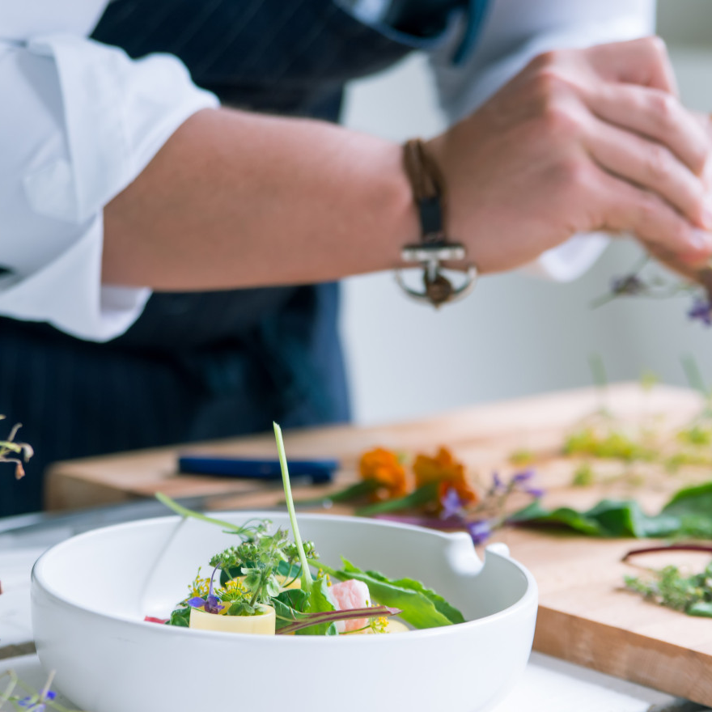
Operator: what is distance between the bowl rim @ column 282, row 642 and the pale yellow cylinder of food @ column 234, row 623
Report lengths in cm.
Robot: Around 2.8 cm, point to point.
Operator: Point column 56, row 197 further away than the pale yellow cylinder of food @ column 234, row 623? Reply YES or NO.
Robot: YES.
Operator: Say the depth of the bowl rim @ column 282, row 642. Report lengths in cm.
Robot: 56.3 cm.
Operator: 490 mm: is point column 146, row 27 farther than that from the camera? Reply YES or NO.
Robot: YES.
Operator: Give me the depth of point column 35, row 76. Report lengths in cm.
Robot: That's 84.2 cm.
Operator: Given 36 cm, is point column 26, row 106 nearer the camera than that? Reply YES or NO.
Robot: NO.
